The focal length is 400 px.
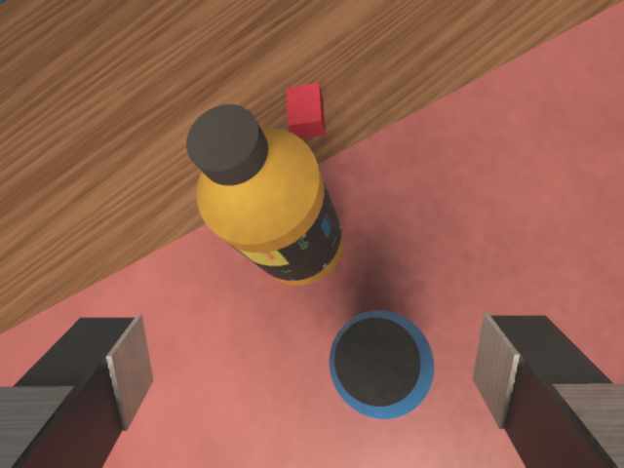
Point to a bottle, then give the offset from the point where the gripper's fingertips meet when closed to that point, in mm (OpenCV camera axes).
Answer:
(381, 365), offset (24, 18, 41)

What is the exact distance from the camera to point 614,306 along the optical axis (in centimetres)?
23.5

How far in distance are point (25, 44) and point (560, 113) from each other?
49.6 cm

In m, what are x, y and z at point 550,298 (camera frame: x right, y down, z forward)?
(0.143, 0.039, 0.243)

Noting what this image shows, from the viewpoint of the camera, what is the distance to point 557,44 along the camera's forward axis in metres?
0.296

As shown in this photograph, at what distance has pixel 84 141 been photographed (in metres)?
0.357

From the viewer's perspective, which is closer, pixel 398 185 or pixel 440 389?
pixel 440 389

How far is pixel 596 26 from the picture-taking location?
29.4 centimetres

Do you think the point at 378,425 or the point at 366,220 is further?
the point at 366,220

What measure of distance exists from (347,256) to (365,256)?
0.012 m

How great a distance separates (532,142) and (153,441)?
1.050 ft

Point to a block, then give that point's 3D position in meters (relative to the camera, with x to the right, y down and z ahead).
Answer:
[305,110], at (-0.005, -0.091, 0.298)

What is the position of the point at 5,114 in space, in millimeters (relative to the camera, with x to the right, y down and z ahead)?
(-294, -114, 388)

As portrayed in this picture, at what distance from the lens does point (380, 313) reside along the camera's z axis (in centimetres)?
17.7

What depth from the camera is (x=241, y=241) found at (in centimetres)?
18.7

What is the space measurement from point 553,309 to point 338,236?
0.135 m

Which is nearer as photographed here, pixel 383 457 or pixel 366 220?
pixel 383 457

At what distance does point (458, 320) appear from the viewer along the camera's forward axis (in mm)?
249

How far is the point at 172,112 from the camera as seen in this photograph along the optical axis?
0.348 metres
